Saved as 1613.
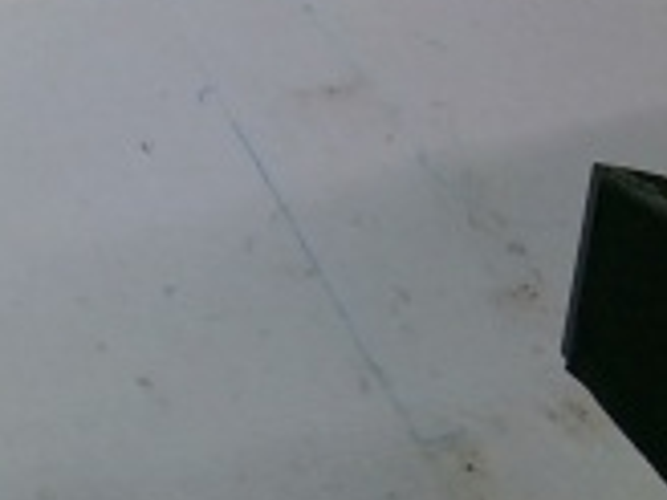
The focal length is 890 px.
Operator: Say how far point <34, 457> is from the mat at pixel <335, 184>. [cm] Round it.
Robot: 13
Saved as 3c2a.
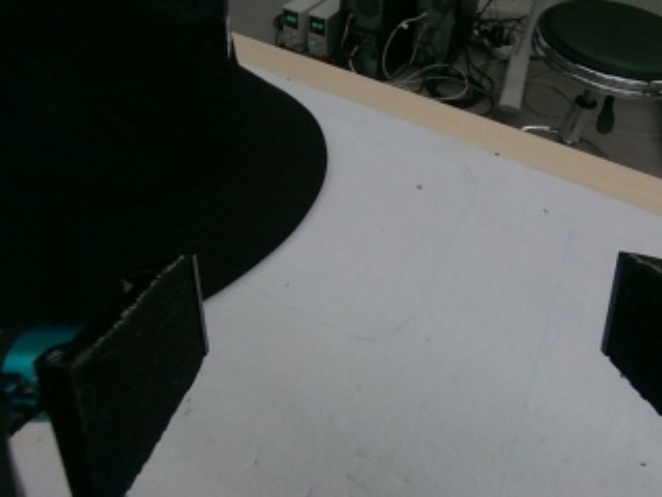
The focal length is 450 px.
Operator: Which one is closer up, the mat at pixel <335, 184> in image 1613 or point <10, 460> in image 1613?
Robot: point <10, 460> in image 1613
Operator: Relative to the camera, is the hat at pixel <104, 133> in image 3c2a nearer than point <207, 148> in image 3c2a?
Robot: Yes.
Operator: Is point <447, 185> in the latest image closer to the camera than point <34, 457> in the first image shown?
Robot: No.
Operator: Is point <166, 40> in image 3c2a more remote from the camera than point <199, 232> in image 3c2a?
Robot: No.
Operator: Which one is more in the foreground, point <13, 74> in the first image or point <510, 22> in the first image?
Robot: point <13, 74> in the first image
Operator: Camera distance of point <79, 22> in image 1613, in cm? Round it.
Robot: 33
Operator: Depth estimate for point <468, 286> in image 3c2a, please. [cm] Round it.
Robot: 27
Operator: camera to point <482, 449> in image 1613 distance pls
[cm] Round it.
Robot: 25
